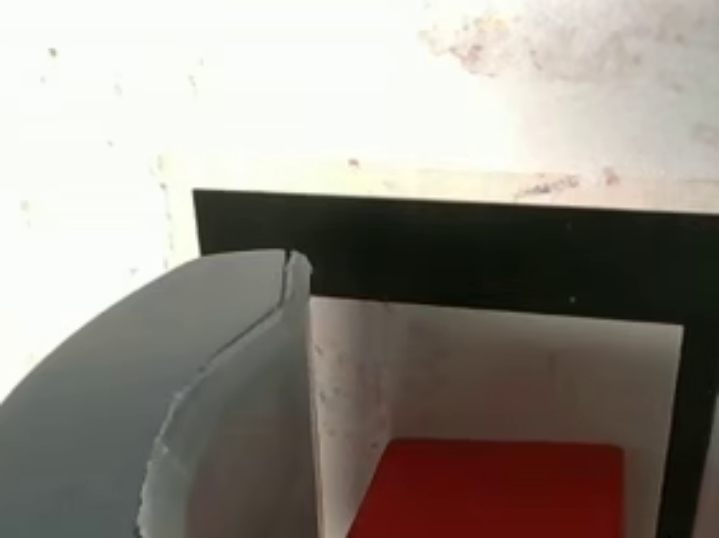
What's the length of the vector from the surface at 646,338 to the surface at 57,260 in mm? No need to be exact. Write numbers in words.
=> One hundred four millimetres.
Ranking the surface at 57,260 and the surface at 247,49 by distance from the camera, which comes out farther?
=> The surface at 57,260.
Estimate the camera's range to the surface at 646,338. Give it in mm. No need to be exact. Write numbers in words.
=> One hundred fifty-seven millimetres.
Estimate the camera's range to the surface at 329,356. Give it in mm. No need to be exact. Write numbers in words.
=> One hundred seventy-four millimetres.
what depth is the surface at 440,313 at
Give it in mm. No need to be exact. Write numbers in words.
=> One hundred sixty-four millimetres.
